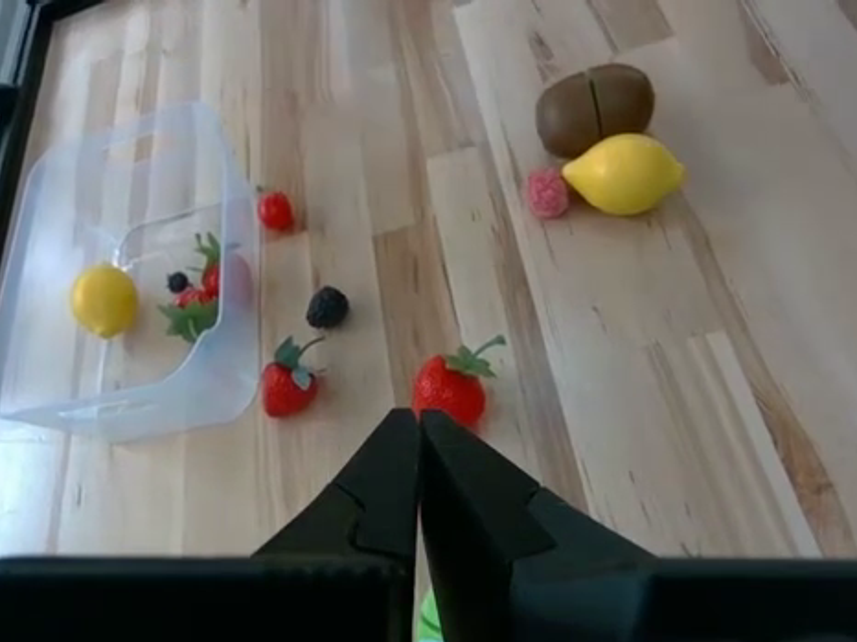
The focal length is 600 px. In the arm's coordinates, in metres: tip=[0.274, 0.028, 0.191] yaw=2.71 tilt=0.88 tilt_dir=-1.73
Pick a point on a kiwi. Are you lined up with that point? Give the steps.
Kiwi: pixel (594, 107)
Spot straight below the gripper: (527, 565)
Gap right in the picture ≈ 0.069 m
Gap up in the picture ≈ 0.231 m
Picture right, in the arm's axes = (cos(yaw), sin(yaw)) = (cos(2.71), sin(2.71)) = (-0.908, 0.418)
Picture up, in the arm's axes = (-sin(yaw), cos(yaw)) = (-0.418, -0.908)
Move = gap right · picture right + gap up · picture up = 0.069 · (-0.908, 0.418) + 0.231 · (-0.418, -0.908) = (-0.159, -0.181) m
Goal = tip + move = (0.274, 0.028) + (-0.159, -0.181) = (0.115, -0.153) m
Distance to move = √((-0.159)² + (-0.181)²) = 0.241 m
Lined up (within 0.02 m)? 0.241 ≥ 0.02, so no
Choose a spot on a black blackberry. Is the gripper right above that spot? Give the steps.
Black blackberry: pixel (328, 306)
Spot straight below the gripper: (527, 565)
Gap right in the picture ≈ -0.095 m
Gap up in the picture ≈ 0.144 m
Picture right, in the arm's axes = (cos(yaw), sin(yaw)) = (cos(2.71), sin(2.71)) = (-0.908, 0.418)
Picture up, in the arm's axes = (-sin(yaw), cos(yaw)) = (-0.418, -0.908)
Move = gap right · picture right + gap up · picture up = -0.095 · (-0.908, 0.418) + 0.144 · (-0.418, -0.908) = (0.026, -0.170) m
Goal = tip + move = (0.274, 0.028) + (0.026, -0.170) = (0.300, -0.142) m
Distance to move = √(0.026² + (-0.170)²) = 0.172 m
Lined up (within 0.02 m)? 0.172 ≥ 0.02, so no
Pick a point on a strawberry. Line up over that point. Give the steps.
Strawberry: pixel (287, 378)
Spot straight below the gripper: (527, 565)
Gap right in the picture ≈ -0.118 m
Gap up in the picture ≈ 0.102 m
Picture right, in the arm's axes = (cos(yaw), sin(yaw)) = (cos(2.71), sin(2.71)) = (-0.908, 0.418)
Picture up, in the arm's axes = (-sin(yaw), cos(yaw)) = (-0.418, -0.908)
Move = gap right · picture right + gap up · picture up = -0.118 · (-0.908, 0.418) + 0.102 · (-0.418, -0.908) = (0.065, -0.142) m
Goal = tip + move = (0.274, 0.028) + (0.065, -0.142) = (0.339, -0.114) m
Distance to move = √(0.065² + (-0.142)²) = 0.156 m
Lined up already (within 0.02 m)? 0.156 ≥ 0.02, so no
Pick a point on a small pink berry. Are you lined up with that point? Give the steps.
Small pink berry: pixel (545, 183)
Spot straight below the gripper: (527, 565)
Gap right in the picture ≈ 0.036 m
Gap up in the picture ≈ 0.203 m
Picture right, in the arm's axes = (cos(yaw), sin(yaw)) = (cos(2.71), sin(2.71)) = (-0.908, 0.418)
Picture up, in the arm's axes = (-sin(yaw), cos(yaw)) = (-0.418, -0.908)
Move = gap right · picture right + gap up · picture up = 0.036 · (-0.908, 0.418) + 0.203 · (-0.418, -0.908) = (-0.118, -0.169) m
Goal = tip + move = (0.274, 0.028) + (-0.118, -0.169) = (0.156, -0.141) m
Distance to move = √((-0.118)² + (-0.169)²) = 0.206 m
Lined up (within 0.02 m)? 0.206 ≥ 0.02, so no
